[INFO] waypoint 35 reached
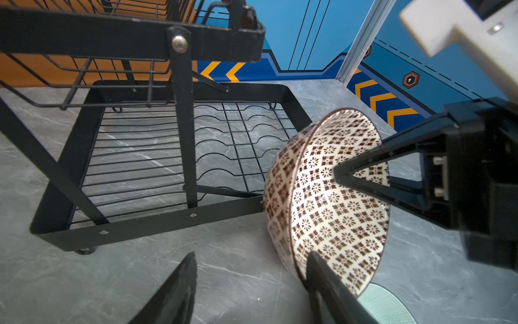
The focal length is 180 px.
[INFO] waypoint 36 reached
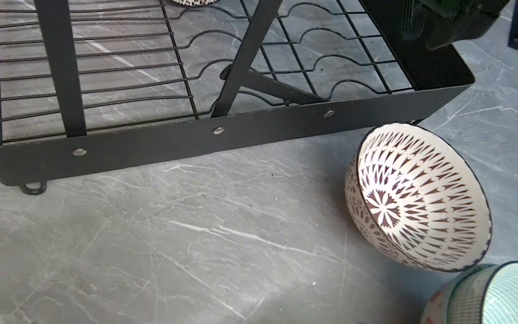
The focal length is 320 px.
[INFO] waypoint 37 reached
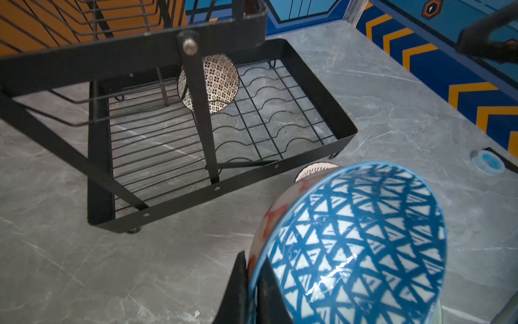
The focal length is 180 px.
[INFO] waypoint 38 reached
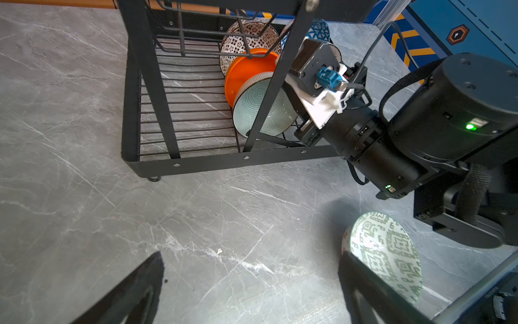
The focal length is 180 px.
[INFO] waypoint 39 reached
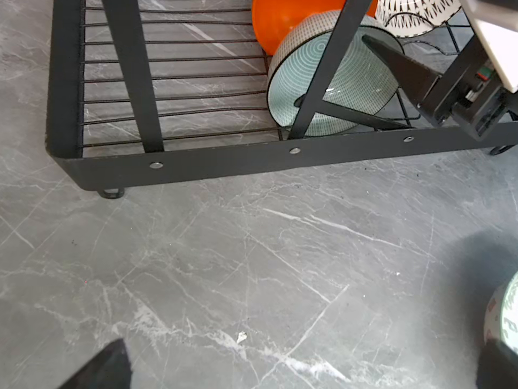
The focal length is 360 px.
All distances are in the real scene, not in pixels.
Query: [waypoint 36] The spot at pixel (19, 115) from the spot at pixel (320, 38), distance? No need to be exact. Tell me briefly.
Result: I'd say 32 cm.
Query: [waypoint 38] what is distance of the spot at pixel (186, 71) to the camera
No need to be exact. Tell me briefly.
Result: About 37 cm from the camera.
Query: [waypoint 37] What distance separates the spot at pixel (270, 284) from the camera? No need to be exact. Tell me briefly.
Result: Looks like 7 cm.
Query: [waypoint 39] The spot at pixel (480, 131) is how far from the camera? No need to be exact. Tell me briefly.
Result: The spot at pixel (480, 131) sits about 20 cm away.
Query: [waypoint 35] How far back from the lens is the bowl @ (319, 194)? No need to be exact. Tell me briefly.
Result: I'd estimate 22 cm.
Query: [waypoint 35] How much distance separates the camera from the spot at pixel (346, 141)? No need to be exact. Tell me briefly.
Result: It's about 20 cm away.
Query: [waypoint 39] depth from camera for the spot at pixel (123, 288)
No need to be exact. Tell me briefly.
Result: Maybe 28 cm.
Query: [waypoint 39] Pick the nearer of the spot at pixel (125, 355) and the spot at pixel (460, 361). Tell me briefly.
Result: The nearer one is the spot at pixel (125, 355).
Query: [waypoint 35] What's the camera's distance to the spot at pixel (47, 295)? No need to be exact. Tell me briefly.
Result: Estimated at 20 cm.
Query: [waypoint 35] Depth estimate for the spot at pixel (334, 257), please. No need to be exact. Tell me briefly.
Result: 19 cm from the camera.
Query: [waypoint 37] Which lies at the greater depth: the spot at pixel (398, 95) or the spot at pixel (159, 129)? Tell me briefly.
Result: That would be the spot at pixel (398, 95).
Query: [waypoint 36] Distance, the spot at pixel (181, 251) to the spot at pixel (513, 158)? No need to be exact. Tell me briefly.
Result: 40 cm or so.
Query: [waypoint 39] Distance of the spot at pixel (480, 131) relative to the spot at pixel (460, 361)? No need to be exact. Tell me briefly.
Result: approx 19 cm
